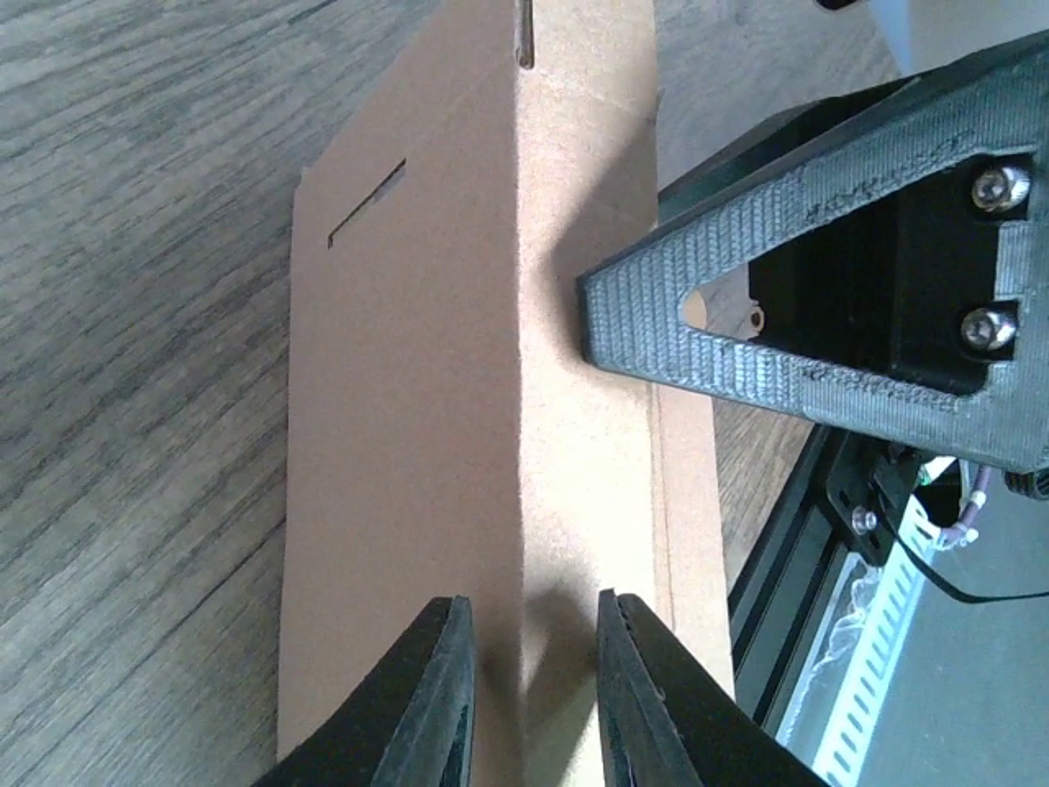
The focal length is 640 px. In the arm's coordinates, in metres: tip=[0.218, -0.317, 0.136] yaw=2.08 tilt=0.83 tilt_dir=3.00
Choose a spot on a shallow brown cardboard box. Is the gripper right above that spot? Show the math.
Shallow brown cardboard box: at (471, 463)
Spot straight below the gripper: (535, 633)
Gap right in the image ≈ -0.005 m
Gap up in the image ≈ 0.026 m
Image right, in the arm's axes = (cos(yaw), sin(yaw)) = (cos(2.08), sin(2.08)) = (-0.487, 0.873)
Image up, in the arm's axes = (-sin(yaw), cos(yaw)) = (-0.873, -0.487)
Move = gap right × image right + gap up × image up = -0.005 × (-0.487, 0.873) + 0.026 × (-0.873, -0.487) = (-0.020, -0.017) m
Goal = tip + move = (0.218, -0.317) + (-0.020, -0.017) = (0.198, -0.334) m
Length of the move = √((-0.020)² + (-0.017)²) = 0.026 m
Lined up (within 0.02 m)? 0.026 ≥ 0.02, so no
